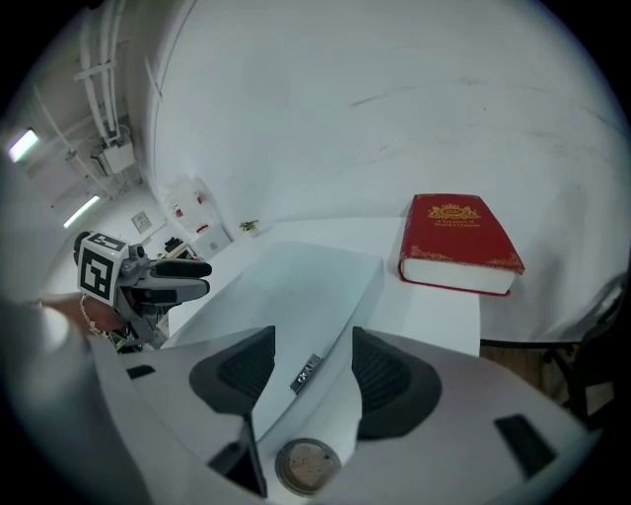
* **depth of the spot at pixel <360, 129>:** 0.318 meters
* **range to the spot at pixel <328, 280>:** 0.188 meters
* **the spot at pixel <236, 133> depth:** 0.500 meters
* **spatial distance the spot at pixel <236, 133> to the spot at pixel <360, 129>:** 0.537 meters
* **the spot at pixel <285, 221> depth (from camera):** 0.679 meters
